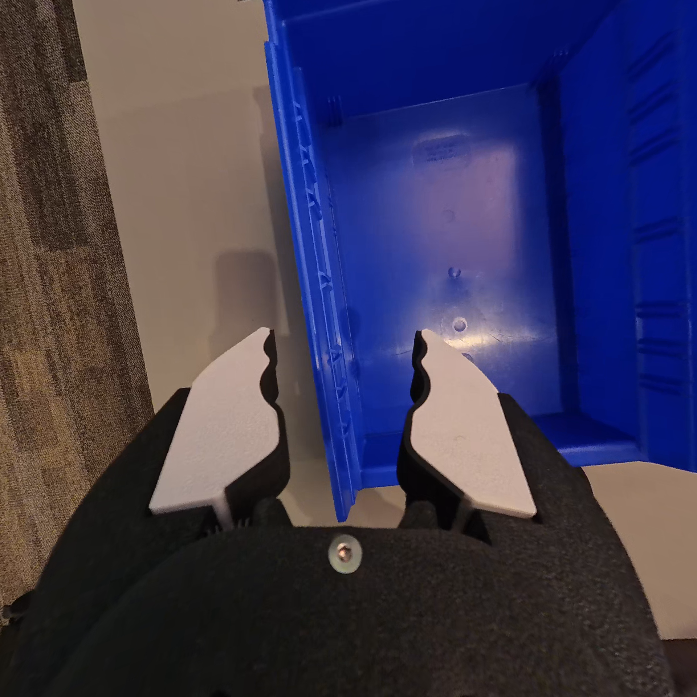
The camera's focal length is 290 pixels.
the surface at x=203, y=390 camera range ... 89 millimeters
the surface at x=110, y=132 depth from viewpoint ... 244 millimeters
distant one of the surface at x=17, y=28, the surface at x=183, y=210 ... The surface at x=17, y=28
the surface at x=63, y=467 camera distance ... 1088 millimeters
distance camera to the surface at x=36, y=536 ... 1125 millimeters
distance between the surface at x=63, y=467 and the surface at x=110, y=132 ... 1358 millimeters
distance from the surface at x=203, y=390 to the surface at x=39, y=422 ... 1496 millimeters
